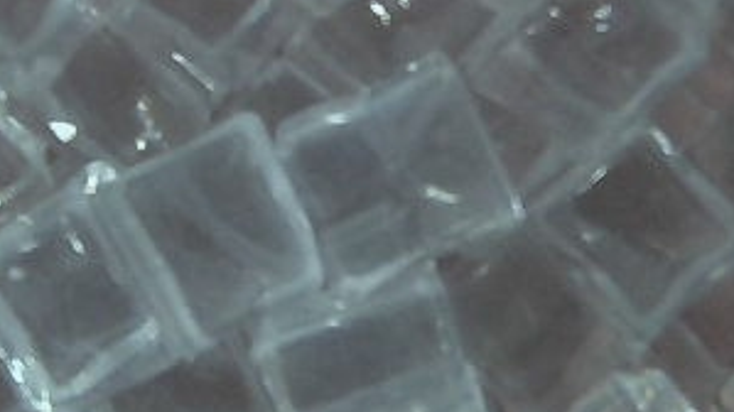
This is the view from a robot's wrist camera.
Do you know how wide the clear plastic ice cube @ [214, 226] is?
0.021 meters.
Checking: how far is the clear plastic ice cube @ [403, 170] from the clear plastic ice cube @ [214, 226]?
0.024 meters.
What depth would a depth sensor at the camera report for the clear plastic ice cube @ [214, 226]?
0.137 meters.
